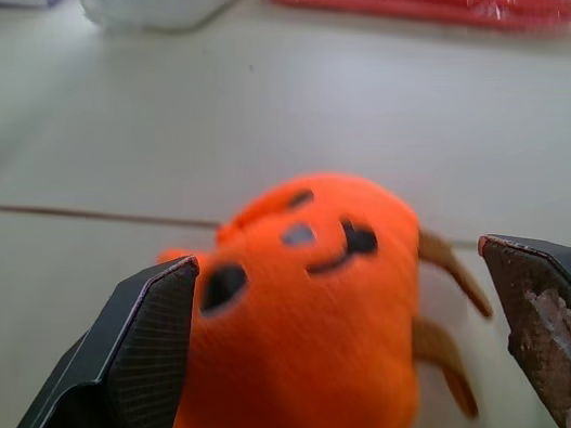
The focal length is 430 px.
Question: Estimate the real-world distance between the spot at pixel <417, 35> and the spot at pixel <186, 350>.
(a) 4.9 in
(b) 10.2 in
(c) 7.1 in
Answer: (b) 10.2 in

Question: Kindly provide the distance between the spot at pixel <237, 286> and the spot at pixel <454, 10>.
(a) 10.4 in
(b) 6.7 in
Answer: (a) 10.4 in

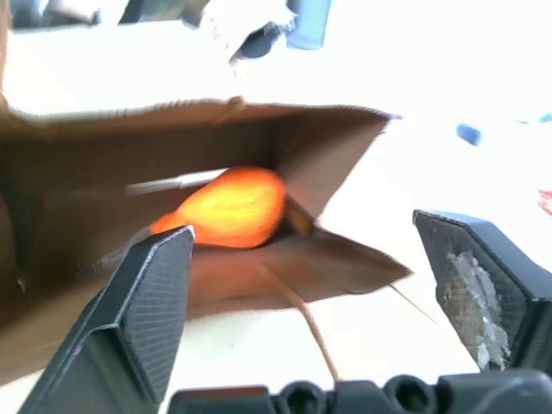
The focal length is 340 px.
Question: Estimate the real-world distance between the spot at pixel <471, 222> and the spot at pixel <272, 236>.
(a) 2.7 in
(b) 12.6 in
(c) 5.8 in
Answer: (c) 5.8 in

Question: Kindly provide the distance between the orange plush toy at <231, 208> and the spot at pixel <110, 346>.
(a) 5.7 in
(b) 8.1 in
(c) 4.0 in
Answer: (a) 5.7 in

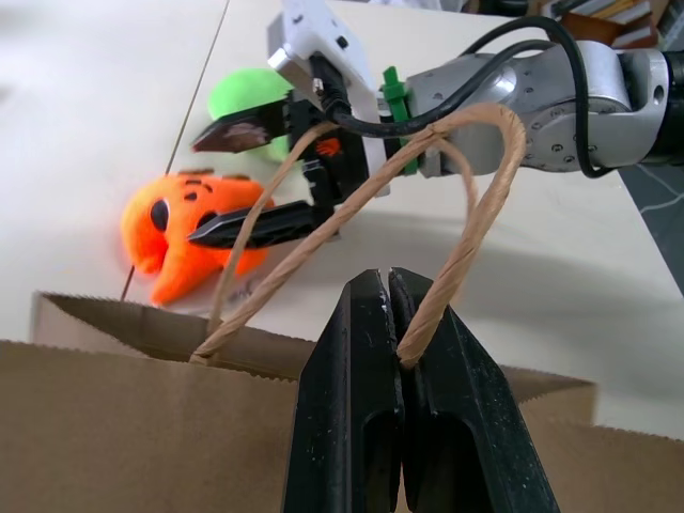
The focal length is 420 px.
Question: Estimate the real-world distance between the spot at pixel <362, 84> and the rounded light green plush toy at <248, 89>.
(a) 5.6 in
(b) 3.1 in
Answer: (a) 5.6 in

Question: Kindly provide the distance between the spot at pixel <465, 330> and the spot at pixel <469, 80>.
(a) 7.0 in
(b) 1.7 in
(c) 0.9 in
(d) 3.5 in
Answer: (a) 7.0 in

